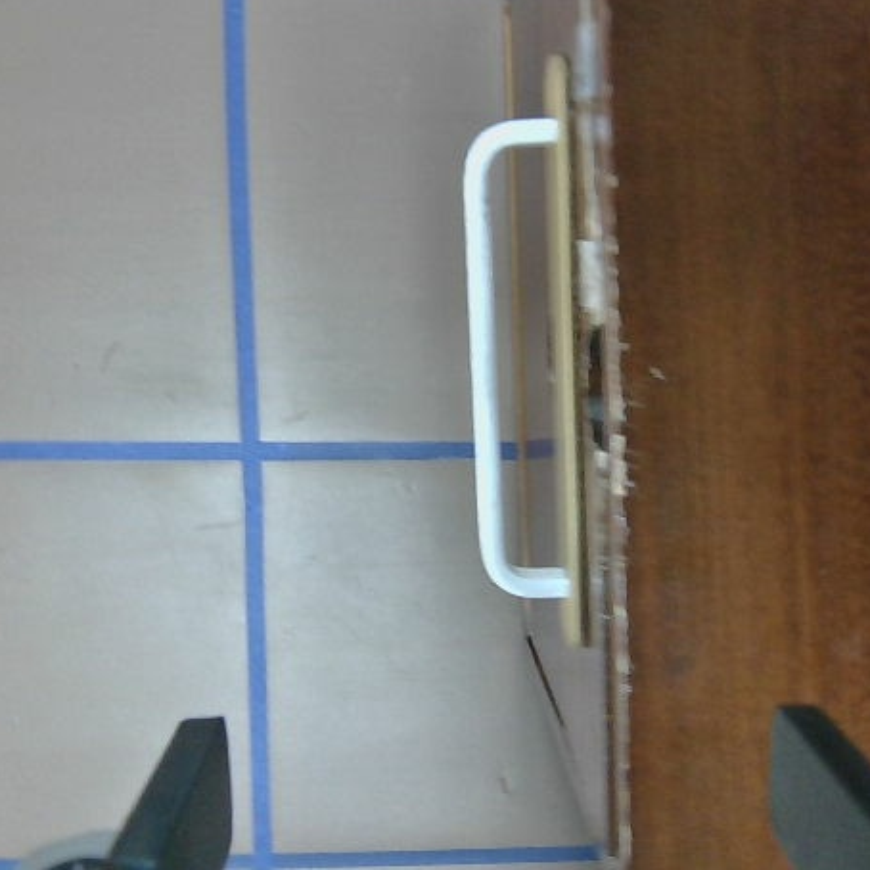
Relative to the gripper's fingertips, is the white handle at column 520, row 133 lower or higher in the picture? Higher.
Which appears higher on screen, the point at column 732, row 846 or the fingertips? The fingertips.
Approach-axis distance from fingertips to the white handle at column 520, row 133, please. Roughly 0.151 meters.
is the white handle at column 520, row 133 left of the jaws No.
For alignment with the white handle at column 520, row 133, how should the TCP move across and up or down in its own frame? Right: 0.018 meters and up: 0.134 meters.
